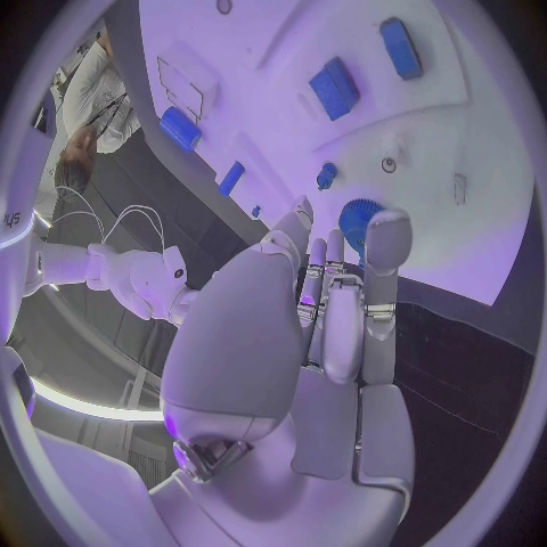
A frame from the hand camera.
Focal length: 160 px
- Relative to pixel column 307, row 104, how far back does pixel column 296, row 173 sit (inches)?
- 2.5 inches.
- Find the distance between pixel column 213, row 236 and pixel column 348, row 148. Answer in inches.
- 45.1 inches.
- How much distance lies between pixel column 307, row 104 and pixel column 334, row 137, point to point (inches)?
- 1.0 inches.
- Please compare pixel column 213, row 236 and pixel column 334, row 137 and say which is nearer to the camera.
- Pixel column 334, row 137.
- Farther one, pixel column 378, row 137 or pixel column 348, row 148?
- Pixel column 348, row 148.
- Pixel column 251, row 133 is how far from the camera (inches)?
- 5.4 inches.
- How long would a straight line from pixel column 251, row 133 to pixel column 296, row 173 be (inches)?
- 2.4 inches.
